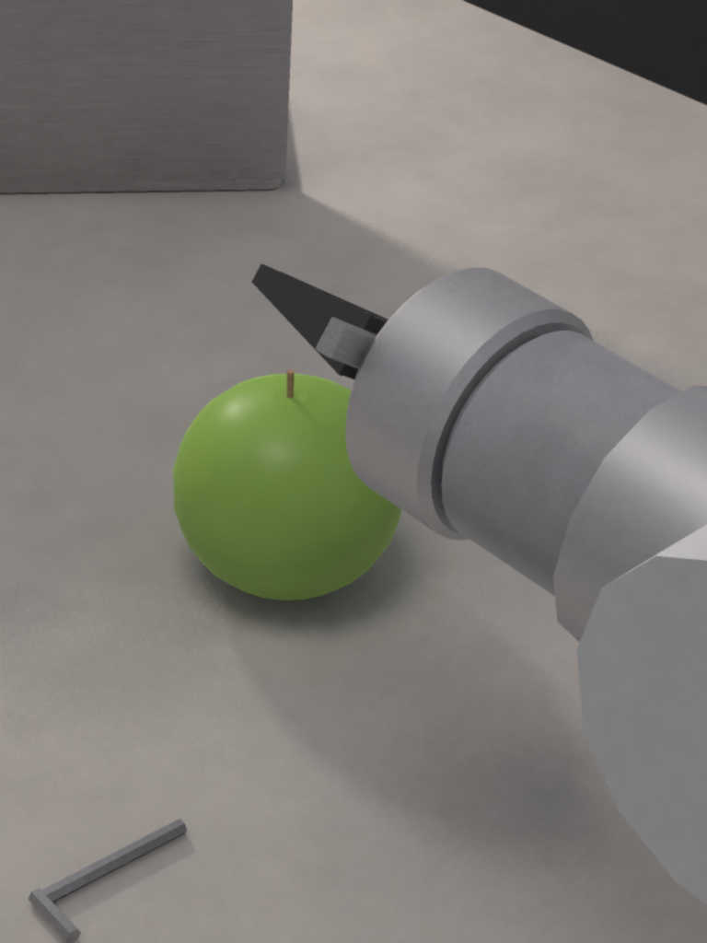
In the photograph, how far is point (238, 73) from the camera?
0.983 m

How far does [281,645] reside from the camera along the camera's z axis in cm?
75.6

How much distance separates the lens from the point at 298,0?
1242mm

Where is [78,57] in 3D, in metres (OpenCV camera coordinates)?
(-0.124, -0.187, 0.969)

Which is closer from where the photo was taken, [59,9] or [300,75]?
[59,9]

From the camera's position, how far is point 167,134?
1009mm

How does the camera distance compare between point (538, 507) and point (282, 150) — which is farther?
point (282, 150)

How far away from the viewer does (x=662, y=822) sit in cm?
49.9

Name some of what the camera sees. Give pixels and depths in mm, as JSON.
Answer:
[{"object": "hex key", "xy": [95, 873], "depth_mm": 656}]

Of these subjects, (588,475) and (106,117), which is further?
(106,117)

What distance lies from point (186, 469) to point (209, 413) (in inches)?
0.84

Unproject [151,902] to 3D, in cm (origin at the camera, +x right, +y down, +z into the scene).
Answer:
(-6.1, 13.1, 65.2)

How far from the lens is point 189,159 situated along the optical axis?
3.353 ft

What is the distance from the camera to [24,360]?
907mm

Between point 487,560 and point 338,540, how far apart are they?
3.34 inches

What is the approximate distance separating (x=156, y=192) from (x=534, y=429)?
540 millimetres

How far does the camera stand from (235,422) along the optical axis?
74.1 cm

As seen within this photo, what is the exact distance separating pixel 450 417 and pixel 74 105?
1.627 feet
